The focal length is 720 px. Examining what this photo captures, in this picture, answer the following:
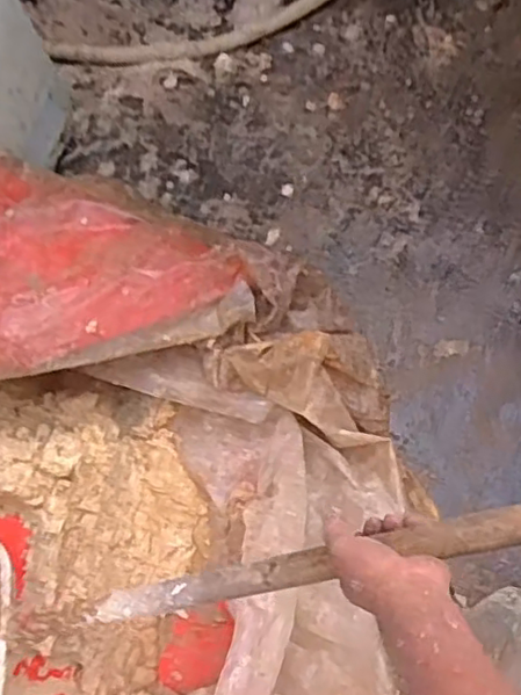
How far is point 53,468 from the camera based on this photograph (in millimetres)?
1306

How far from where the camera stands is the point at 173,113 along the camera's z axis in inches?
64.13

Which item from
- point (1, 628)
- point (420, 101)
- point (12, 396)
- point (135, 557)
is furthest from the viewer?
point (420, 101)

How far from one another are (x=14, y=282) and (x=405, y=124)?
0.848 metres

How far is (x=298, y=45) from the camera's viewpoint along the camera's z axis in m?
1.650

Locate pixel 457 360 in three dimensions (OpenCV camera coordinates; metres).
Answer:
(0.385, 0.031, 1.369)

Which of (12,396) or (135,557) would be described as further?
(12,396)

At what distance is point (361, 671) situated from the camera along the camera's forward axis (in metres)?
0.929

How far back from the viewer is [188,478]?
126.7 cm

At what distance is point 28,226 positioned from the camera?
1226 mm

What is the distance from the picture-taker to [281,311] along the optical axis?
126.2 cm

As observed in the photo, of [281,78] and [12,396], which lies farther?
[281,78]

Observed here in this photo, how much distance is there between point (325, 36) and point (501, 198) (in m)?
0.518

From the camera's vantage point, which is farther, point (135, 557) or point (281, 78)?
point (281, 78)

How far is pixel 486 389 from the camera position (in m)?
1.337

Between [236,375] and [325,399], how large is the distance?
15.8 cm

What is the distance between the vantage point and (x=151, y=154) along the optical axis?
1599 millimetres

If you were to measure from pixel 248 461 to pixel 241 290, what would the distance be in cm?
29.1

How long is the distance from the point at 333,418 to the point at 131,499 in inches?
15.37

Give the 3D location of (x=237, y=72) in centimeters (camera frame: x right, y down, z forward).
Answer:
(-3.2, -54.8, 164.6)

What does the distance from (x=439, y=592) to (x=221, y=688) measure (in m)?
0.485

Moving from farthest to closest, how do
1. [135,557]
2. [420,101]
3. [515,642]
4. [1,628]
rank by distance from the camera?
1. [420,101]
2. [135,557]
3. [1,628]
4. [515,642]

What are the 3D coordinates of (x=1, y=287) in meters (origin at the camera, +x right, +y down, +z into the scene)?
(-0.373, -0.074, 1.159)
